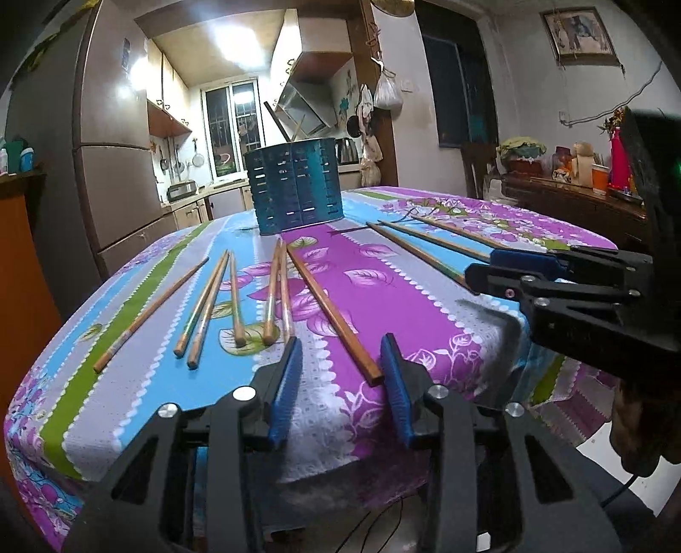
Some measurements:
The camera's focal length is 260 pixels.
(1) Depth to the spot at 208,197, please. Give it in inches. No need to be exact.
Solution: 103
(2) At what distance from the camera does the spot at 199,212 appear? Give it in inches. No need to be exact.
Solution: 79
(3) How far into the scene is the spot at 332,455, counting from the camera? Give it in inches. No need to be exact.
Solution: 4
(4) The spot at 343,295 and the spot at 519,220: which of them is farther from the lens?
Solution: spot at 519,220
(5) The spot at 414,265 or the spot at 220,126, farther from camera?
Solution: spot at 220,126
(6) The spot at 199,212 to the spot at 519,220, how far? Give it in inches. No need to be exact.
Solution: 92
(7) How far off is the spot at 208,197 from the spot at 343,295? Give it in inches. No need to be exact.
Solution: 119
